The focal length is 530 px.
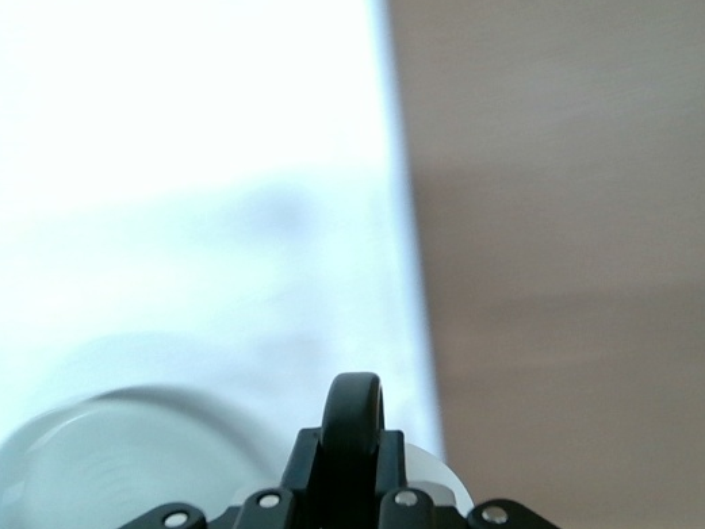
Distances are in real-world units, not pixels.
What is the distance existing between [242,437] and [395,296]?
12.1 cm

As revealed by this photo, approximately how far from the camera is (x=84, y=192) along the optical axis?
0.288 meters

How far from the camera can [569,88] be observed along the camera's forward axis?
9.36 inches

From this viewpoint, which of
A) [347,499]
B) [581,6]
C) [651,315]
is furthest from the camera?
[651,315]

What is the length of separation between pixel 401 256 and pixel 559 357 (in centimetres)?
9.7

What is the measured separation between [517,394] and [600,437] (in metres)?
0.049

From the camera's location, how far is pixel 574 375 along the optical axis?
0.263m

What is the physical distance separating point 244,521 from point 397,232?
17.3 centimetres

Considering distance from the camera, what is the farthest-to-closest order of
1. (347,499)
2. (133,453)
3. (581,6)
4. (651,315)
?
(133,453)
(651,315)
(581,6)
(347,499)

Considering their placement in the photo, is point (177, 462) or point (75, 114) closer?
point (75, 114)

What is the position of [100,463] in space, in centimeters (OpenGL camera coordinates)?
(-14.6, -11.6, -31.1)

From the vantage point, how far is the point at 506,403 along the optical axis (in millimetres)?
272

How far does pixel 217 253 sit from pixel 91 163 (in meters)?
0.082

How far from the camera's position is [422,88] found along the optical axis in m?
0.249

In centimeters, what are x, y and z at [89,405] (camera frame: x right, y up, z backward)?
(-15.0, -8.1, -30.7)

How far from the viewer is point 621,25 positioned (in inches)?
9.01

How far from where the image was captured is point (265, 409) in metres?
0.294

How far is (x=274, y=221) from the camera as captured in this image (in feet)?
0.895

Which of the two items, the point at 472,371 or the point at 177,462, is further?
the point at 177,462

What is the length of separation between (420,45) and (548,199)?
0.096 meters

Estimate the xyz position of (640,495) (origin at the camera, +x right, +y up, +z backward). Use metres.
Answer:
(0.154, -0.124, -0.268)

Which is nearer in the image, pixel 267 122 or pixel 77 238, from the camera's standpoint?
pixel 267 122

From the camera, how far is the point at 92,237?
29.2cm
